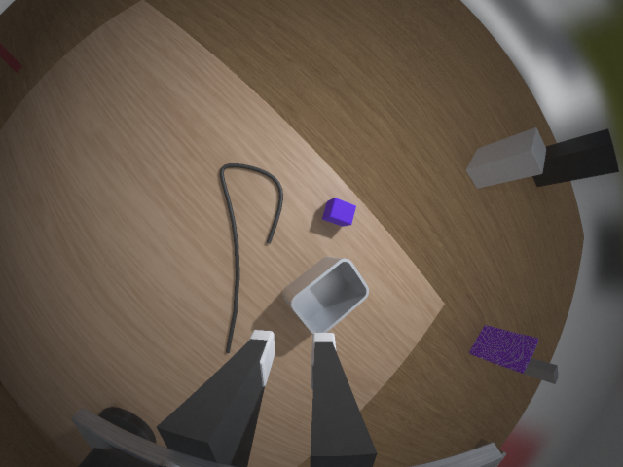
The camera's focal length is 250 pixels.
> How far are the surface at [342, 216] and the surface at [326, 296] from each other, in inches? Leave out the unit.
3.7
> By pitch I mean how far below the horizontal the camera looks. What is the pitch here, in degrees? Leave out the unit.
73
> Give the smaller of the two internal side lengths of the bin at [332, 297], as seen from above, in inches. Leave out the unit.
1.8
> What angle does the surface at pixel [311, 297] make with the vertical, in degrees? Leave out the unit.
90
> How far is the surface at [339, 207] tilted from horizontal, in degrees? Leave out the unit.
1
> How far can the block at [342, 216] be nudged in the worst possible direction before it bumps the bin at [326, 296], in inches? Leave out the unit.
1.5
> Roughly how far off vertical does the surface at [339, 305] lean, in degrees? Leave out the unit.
0
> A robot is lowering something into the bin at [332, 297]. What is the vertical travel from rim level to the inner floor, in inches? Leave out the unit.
1.8
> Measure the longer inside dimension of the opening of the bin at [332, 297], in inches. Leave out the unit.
2.7
